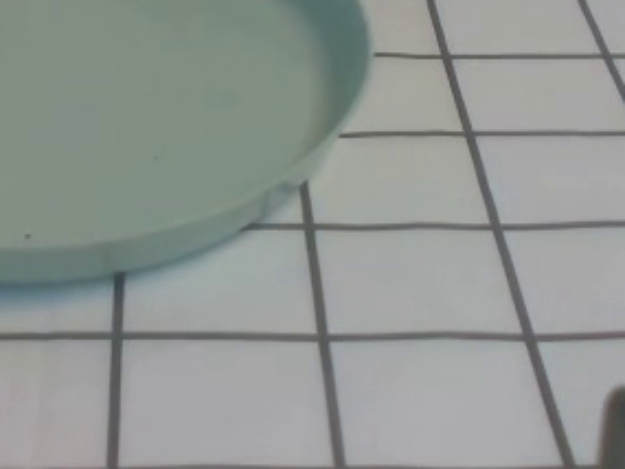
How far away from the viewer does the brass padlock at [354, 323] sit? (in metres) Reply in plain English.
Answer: I can't find the brass padlock in this picture.
